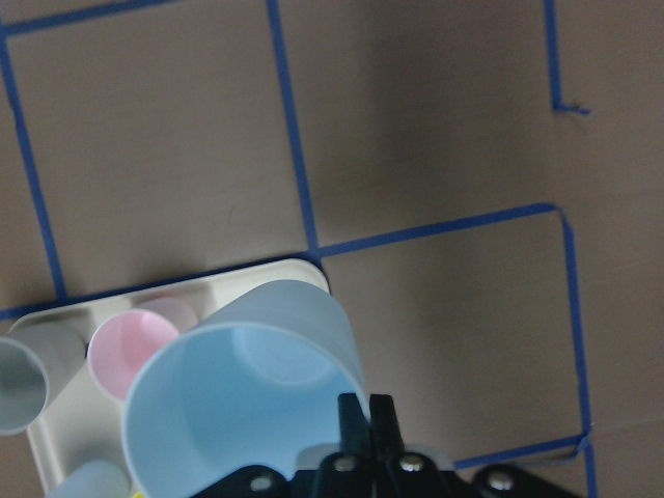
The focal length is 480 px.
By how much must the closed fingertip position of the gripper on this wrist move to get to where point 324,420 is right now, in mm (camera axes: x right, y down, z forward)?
(-17, 15, 43)

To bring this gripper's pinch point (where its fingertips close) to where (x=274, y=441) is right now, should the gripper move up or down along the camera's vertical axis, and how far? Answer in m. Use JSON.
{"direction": "down", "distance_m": 0.023}

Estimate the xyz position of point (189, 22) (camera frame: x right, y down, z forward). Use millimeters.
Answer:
(-137, -211, 448)

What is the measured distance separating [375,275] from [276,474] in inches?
14.55

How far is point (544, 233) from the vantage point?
495mm

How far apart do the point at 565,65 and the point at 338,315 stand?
1.399ft

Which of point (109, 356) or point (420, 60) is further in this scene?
point (420, 60)

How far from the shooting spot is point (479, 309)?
0.490m

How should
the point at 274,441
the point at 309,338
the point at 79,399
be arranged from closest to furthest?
1. the point at 309,338
2. the point at 274,441
3. the point at 79,399

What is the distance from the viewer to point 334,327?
0.600 ft

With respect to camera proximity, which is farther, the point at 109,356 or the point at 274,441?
the point at 109,356

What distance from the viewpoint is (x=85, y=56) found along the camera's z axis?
434 mm

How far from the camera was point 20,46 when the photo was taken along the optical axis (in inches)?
16.76

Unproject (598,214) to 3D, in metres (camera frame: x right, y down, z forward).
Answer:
(0.273, -0.036, 0.499)

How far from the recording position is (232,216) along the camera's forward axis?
0.459 metres

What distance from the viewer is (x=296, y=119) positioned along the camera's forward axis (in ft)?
1.490

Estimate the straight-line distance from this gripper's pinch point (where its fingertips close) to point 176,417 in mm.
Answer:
76

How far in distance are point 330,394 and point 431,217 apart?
30.1 centimetres

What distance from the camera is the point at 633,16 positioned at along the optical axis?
19.38 inches

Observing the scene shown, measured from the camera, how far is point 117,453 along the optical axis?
445 mm

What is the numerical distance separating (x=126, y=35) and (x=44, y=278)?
9.21 inches

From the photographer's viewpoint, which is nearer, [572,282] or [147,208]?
[147,208]

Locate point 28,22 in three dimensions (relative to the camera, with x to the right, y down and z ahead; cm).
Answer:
(-27.6, -20.3, 42.6)

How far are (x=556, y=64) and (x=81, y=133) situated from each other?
466mm

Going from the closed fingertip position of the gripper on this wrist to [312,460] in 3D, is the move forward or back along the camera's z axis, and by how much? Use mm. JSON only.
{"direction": "back", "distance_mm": 23}

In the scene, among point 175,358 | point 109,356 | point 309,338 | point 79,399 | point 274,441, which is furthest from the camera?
point 79,399

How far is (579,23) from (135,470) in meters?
0.546
